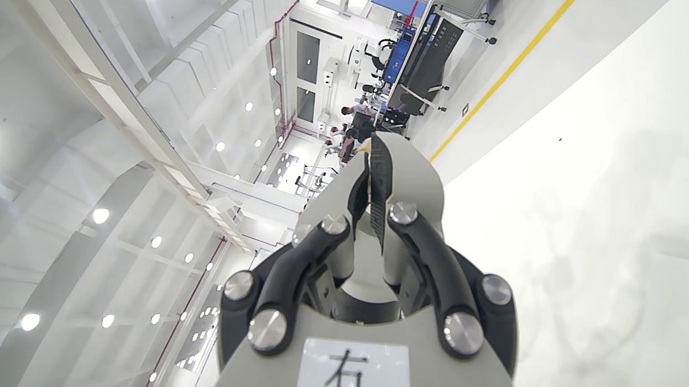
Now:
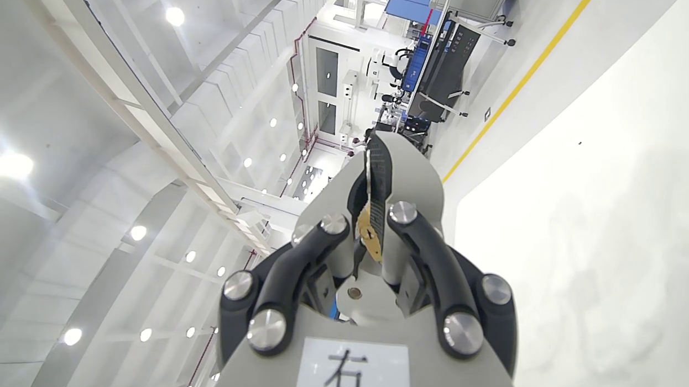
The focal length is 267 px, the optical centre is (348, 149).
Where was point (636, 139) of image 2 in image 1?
[618, 138]
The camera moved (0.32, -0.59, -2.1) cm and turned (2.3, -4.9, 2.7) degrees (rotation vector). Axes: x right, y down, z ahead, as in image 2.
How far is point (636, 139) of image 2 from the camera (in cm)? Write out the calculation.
In image 1: (618, 138)
Lens distortion: too large to triangulate
Depth ≈ 27.3 cm
